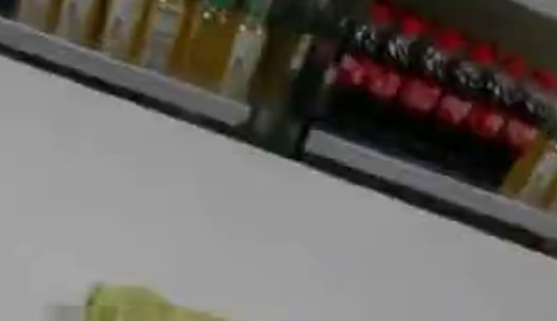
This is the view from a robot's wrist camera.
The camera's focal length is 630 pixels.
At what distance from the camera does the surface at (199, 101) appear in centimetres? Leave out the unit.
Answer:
108.0
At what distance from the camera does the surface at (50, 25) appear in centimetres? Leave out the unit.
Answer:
102.1
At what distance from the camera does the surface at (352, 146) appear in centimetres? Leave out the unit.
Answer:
116.3
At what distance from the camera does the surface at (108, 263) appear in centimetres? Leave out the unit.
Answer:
29.6
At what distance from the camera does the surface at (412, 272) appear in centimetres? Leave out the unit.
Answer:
47.6
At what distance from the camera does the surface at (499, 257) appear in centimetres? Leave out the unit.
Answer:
61.6
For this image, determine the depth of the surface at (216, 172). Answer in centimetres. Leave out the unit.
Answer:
50.2
